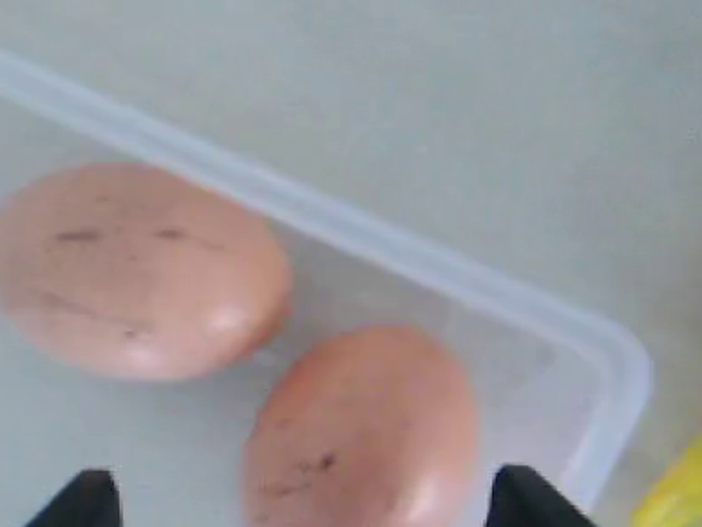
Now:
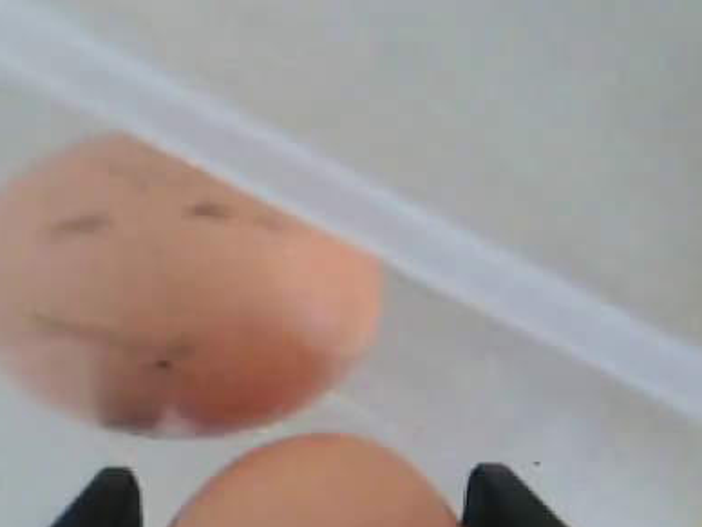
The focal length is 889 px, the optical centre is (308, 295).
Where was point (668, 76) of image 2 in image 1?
[602, 173]
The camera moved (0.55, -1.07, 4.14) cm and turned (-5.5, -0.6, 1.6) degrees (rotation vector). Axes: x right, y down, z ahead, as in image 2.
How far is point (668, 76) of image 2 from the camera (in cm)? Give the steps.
In image 1: (602, 173)
Lens distortion: small
With the camera's turn undone = (602, 173) rotated by (5.5, 0.6, -1.6) degrees = (613, 75)
Parallax in x = 613 - 668 = -55 px
Pixels from centre = 613 - 308 = 305 px
Depth = (focal length × move right - pixels from centre × move ahead) / parallax = (889 × 0.55 - 305 × 4.14) / (-55) = (488.95 - 1262.7) / (-55) = -773.75 / (-55) = 14.1 cm
